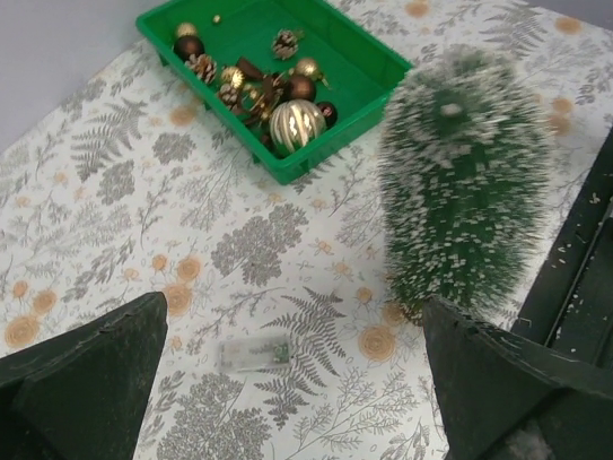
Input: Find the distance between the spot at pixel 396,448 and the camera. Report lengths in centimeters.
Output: Depth: 42.9 cm.
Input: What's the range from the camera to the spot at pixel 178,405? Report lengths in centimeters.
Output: 45.5 cm or so.
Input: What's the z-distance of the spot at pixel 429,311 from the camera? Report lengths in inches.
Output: Its depth is about 5.5 in.
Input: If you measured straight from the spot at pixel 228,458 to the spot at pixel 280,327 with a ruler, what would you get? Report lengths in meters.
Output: I'd say 0.144 m.
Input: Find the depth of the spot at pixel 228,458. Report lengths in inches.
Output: About 16.9 in.
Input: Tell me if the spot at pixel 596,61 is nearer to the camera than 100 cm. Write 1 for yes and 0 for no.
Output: 1
